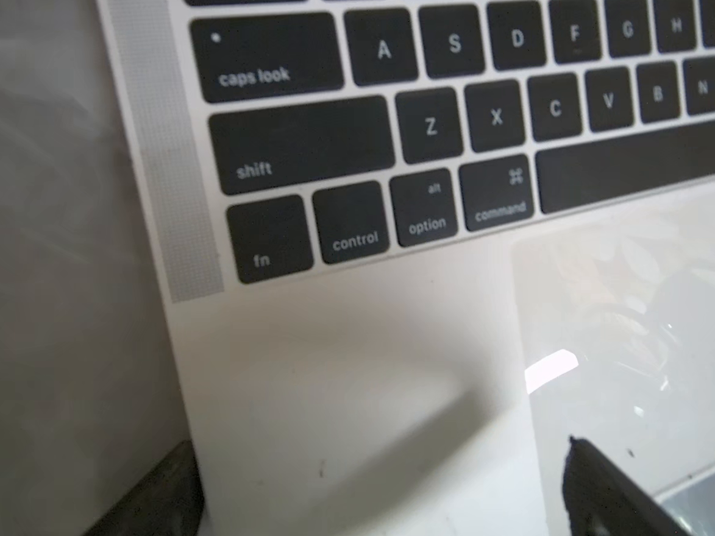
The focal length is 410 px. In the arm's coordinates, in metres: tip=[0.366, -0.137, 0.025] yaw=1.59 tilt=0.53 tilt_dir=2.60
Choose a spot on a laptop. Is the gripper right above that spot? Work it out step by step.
Laptop: pixel (542, 146)
Spot straight below the gripper: (375, 451)
Gap right in the picture ≈ 0.046 m
Gap up in the picture ≈ 0.072 m
Picture right, in the arm's axes = (cos(yaw), sin(yaw)) = (cos(1.59), sin(1.59)) = (-0.019, 1.000)
Picture up, in the arm's axes = (-sin(yaw), cos(yaw)) = (-1.000, -0.019)
Move = gap right × picture right + gap up × picture up = 0.046 × (-0.019, 1.000) + 0.072 × (-1.000, -0.019) = (-0.073, 0.045) m
Goal = tip + move = (0.366, -0.137) + (-0.073, 0.045) = (0.293, -0.092) m
Length of the move = √((-0.073)² + 0.045²) = 0.086 m
Lined up (within 0.02 m)? 0.086 ≥ 0.02, so no
